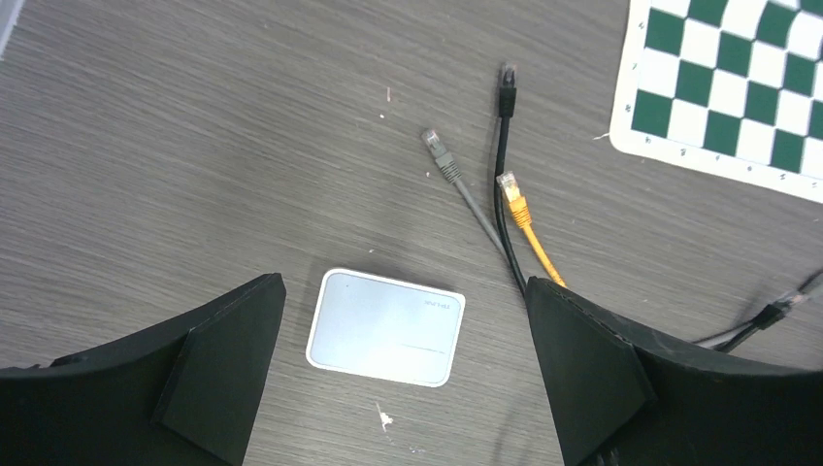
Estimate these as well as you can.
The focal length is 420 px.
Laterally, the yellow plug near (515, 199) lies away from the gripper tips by 3.3 in right.
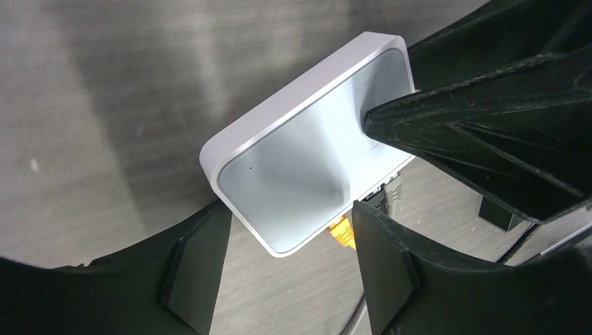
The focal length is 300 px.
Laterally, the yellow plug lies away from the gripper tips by 1.1 in right.
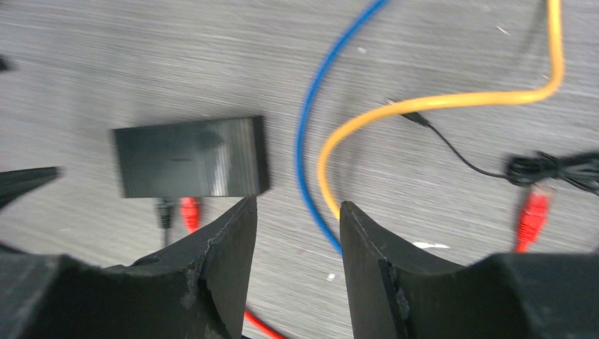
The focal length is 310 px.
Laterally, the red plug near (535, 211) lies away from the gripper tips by 6.7 in right.
